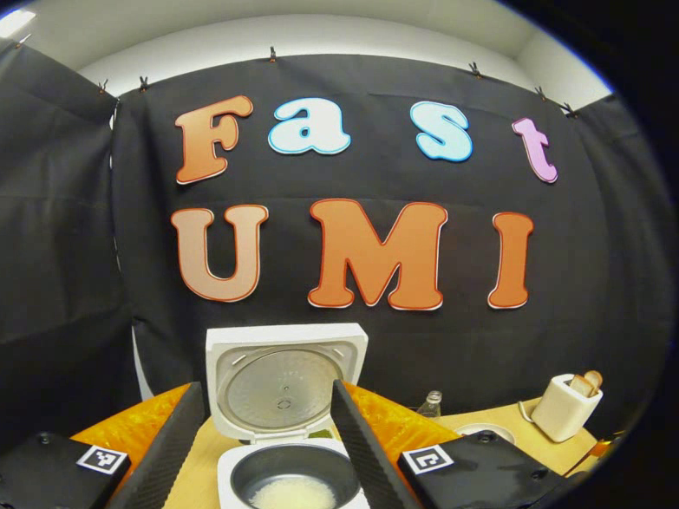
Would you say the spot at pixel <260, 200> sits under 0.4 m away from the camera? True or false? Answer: False.
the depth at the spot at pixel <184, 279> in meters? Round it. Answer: 0.75
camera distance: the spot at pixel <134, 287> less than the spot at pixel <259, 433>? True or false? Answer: False.
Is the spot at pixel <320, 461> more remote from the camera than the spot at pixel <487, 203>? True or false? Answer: False.
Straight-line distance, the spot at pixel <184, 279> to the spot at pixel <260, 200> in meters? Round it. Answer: 0.37
